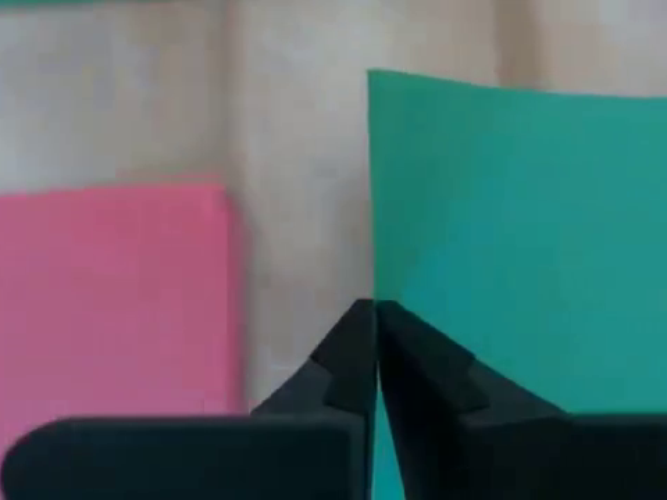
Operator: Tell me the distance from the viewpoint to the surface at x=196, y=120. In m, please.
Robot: approx. 0.156 m
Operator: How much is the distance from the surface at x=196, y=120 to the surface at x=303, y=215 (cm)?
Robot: approx. 5.0 cm
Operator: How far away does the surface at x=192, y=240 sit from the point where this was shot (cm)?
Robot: approx. 15.0 cm
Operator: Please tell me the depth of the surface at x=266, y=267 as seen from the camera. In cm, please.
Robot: approx. 15.2 cm
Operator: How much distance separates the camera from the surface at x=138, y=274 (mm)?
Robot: approx. 148 mm
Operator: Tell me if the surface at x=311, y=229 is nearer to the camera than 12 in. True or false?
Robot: true
